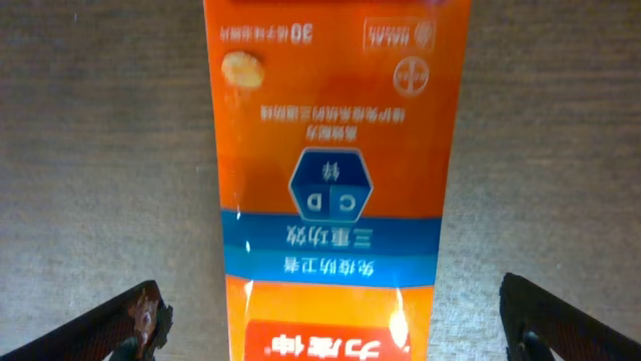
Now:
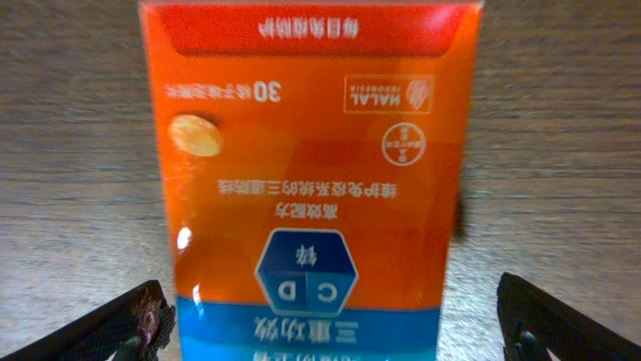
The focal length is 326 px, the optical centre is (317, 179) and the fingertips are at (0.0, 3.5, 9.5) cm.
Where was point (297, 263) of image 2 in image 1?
[323, 177]
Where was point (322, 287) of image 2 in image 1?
[343, 198]
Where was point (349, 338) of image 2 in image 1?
[364, 243]
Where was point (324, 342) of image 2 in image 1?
[343, 247]
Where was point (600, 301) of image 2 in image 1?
[583, 237]
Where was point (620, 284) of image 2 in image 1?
[601, 221]
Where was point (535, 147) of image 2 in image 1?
[527, 97]
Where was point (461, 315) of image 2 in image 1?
[460, 250]
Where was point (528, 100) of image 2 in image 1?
[522, 55]
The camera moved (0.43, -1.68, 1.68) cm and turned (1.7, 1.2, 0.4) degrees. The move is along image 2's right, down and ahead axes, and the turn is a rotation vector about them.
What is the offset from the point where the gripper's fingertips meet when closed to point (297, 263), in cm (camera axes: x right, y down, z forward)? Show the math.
Same point in image 1: (323, 177)
Lens distortion: small
With the camera's turn undone = (323, 177) rotated by (-1.7, -1.2, -0.4) degrees = (316, 187)
Shift in y = 187 - 263 = -76 px
Pixels from centre = 187 - 179 = 8 px
Depth = (focal length * move down - pixels from centre * move ahead) / shift = (326 * (-1.68) - 8 * 1.68) / (-76) = (-547.68 - 13.44) / (-76) = -561.12 / (-76) = 7.4 cm
Right of the camera = (x - centre x) * depth / focal length = (297 - 317) * 7.4 / 326 = -0.5 cm
Down from the camera = (y - centre y) * depth / focal length = (263 - 179) * 7.4 / 326 = 1.9 cm
Offset = (right, down, depth) - fingertips = (-0.5, 1.9, 7.4) - (0.0, 3.5, 9.5) = (-0.5, -1.6, -2.1) cm
Between the fingers? no
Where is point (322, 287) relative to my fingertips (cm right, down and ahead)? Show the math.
Same point in image 1: (343, 198)
Lens distortion: small
With the camera's turn undone = (343, 198) rotated by (-1.7, -1.2, -0.4) degrees = (336, 208)
Shift in y = 208 - 287 = -79 px
Pixels from centre = 208 - 179 = 29 px
Depth = (focal length * move down - pixels from centre * move ahead) / shift = (326 * (-1.68) - 29 * 1.68) / (-79) = (-547.68 - 48.72) / (-79) = -596.4 / (-79) = 7.5 cm
Right of the camera = (x - centre x) * depth / focal length = (322 - 317) * 7.5 / 326 = 0.1 cm
Down from the camera = (y - centre y) * depth / focal length = (287 - 179) * 7.5 / 326 = 2.5 cm
Offset = (right, down, depth) - fingertips = (0.1, 2.5, 7.5) - (0.0, 3.5, 9.5) = (0.1, -1.0, -2.0) cm
Between the fingers? maybe
